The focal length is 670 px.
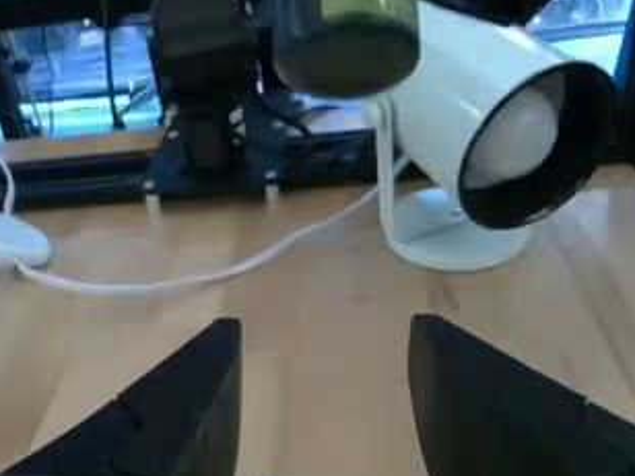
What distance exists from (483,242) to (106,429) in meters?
0.450

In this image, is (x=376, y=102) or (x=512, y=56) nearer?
(x=512, y=56)

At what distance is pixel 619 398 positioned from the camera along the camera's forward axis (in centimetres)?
37.2

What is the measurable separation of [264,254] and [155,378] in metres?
0.432

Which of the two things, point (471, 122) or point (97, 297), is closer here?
point (471, 122)

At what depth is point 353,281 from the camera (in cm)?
48.0

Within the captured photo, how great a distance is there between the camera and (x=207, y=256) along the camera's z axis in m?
0.525

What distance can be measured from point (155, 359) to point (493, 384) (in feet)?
1.205

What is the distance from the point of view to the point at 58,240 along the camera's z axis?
22.14 inches

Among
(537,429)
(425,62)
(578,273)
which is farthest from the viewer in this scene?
(578,273)

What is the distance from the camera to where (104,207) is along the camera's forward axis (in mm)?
609

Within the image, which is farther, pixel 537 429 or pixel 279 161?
pixel 279 161

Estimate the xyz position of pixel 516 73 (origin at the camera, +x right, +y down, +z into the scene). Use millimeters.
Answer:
(109, -91, 382)

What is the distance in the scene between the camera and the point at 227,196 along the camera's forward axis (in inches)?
23.78

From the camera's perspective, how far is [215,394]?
7.8 cm

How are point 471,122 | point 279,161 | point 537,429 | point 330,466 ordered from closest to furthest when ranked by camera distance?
point 537,429
point 330,466
point 471,122
point 279,161

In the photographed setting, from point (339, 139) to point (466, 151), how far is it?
0.857 ft

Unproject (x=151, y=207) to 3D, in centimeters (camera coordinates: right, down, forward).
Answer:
(-15.1, -2.8, 59.4)

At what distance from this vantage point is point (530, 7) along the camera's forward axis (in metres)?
0.206

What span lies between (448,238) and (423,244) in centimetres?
1.9

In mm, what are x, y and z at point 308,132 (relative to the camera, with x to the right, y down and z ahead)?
(-10, -100, 640)

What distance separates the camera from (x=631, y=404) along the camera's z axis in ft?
1.207
